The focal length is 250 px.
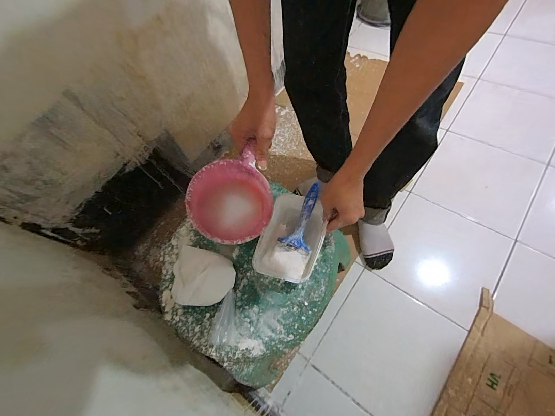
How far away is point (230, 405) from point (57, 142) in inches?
26.80

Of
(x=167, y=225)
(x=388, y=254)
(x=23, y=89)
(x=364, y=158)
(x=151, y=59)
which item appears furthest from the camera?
(x=167, y=225)

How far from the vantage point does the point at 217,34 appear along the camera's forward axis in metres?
0.755

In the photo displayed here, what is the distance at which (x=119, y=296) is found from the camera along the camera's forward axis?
76.4 centimetres

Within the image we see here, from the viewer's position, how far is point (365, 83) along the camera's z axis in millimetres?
1170

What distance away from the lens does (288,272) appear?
502 millimetres

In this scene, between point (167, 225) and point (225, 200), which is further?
point (167, 225)

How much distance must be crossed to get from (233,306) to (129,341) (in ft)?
0.627

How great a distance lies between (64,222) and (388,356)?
0.910 meters

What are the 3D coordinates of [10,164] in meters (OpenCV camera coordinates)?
(-0.544, -0.088, 0.516)

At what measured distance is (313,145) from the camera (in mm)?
715

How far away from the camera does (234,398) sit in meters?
0.536

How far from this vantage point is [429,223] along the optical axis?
0.837 metres

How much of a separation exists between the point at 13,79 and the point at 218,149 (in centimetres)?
59.2

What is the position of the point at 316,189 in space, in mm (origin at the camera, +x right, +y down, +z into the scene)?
(78, -37, 514)

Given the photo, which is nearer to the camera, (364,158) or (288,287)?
(364,158)

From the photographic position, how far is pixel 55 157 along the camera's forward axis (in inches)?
22.93

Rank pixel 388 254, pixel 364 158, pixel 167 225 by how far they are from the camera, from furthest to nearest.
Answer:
pixel 167 225 → pixel 388 254 → pixel 364 158

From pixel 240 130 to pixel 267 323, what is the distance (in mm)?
357

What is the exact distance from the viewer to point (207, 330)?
1.620 feet

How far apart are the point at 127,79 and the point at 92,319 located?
62.1cm

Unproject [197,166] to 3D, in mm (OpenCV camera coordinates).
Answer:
(-295, -154, 936)

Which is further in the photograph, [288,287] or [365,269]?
[365,269]
